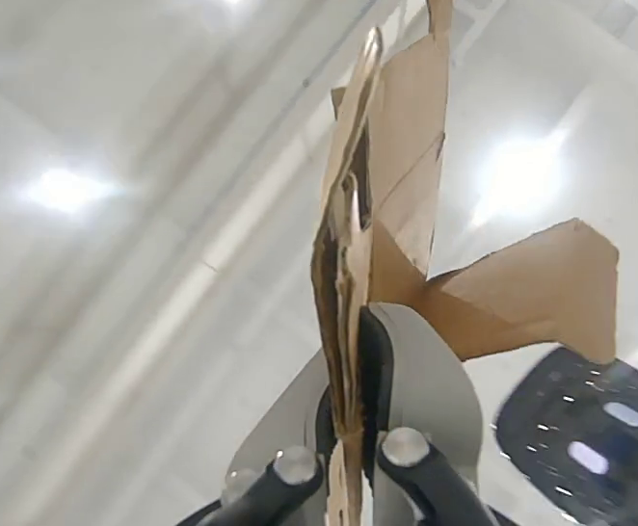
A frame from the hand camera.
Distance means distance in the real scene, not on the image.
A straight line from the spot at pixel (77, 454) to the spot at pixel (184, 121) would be 3.44 m long.
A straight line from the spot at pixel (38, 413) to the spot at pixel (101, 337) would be 1.01 m long.
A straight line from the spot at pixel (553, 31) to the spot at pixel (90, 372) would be 5.94 m long.
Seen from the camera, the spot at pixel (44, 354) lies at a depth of 4.48 m.
